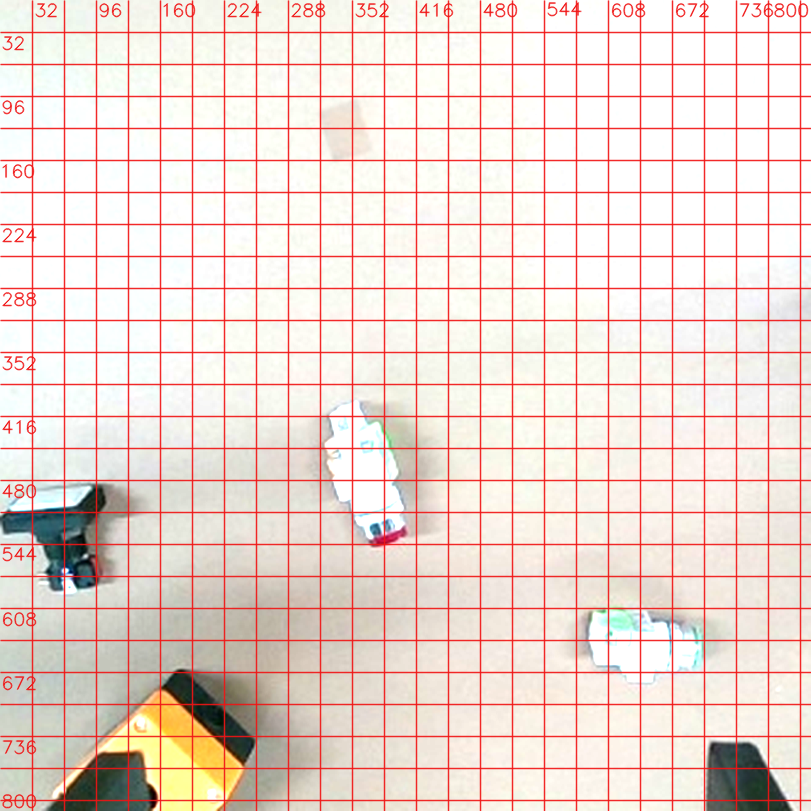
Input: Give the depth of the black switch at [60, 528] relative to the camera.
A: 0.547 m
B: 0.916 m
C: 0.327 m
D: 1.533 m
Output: A
